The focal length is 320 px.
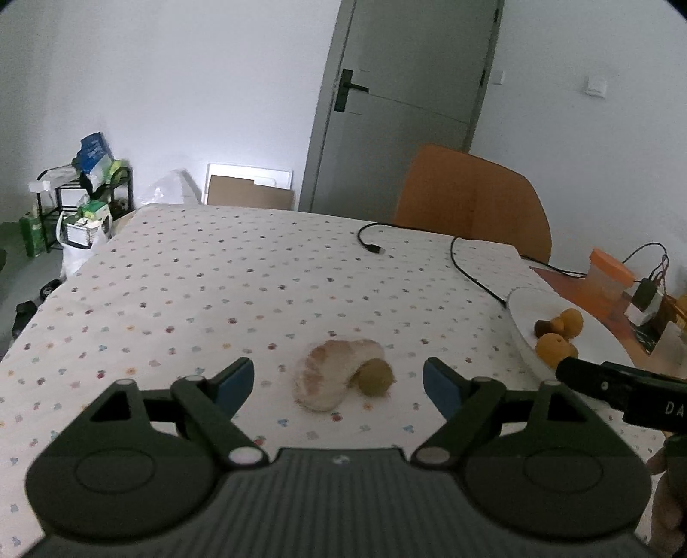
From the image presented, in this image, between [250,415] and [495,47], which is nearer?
[250,415]

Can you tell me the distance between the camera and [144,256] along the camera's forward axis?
31.9 cm

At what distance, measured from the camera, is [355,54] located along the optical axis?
50.37 inches

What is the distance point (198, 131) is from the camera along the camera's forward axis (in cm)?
139.4

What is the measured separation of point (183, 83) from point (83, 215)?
0.835 m

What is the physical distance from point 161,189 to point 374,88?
1165 millimetres

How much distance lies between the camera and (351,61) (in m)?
1.297

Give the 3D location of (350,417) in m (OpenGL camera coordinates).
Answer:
(0.006, -0.090, -0.209)

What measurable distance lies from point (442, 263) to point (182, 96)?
1.576m

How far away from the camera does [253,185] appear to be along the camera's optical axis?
153.3 cm

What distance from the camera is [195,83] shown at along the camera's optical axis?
1.252 m

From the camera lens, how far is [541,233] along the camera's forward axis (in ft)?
2.409

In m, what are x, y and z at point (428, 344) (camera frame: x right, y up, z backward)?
(0.083, -0.054, -0.292)

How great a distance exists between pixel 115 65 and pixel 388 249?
1828 millimetres

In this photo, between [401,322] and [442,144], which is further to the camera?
[442,144]

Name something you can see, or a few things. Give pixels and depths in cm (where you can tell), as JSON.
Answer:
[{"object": "dark fruit", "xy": [542, 328]}, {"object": "dotted counter", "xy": [214, 292], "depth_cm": 29.3}, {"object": "pale pomelo wedge", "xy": [330, 378], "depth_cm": 22.0}, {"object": "white plate", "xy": [601, 338], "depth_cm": 32.0}, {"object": "orange chair", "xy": [472, 201], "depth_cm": 76.2}, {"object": "small green-brown kiwi", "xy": [375, 378], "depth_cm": 22.3}]

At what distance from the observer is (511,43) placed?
113.3cm

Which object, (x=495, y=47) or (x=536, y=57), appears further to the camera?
(x=495, y=47)
